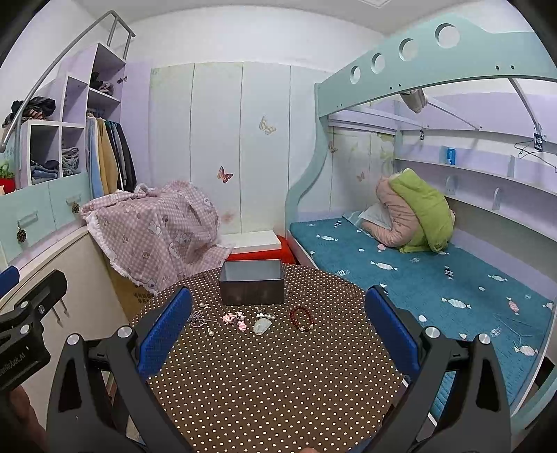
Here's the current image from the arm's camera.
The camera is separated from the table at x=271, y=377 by 28.0cm.
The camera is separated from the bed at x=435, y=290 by 84.9cm.
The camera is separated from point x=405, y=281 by 97.0cm.
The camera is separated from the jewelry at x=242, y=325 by 39.2cm.
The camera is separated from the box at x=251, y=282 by 44.2cm.
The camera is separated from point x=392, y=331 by 7.3cm.
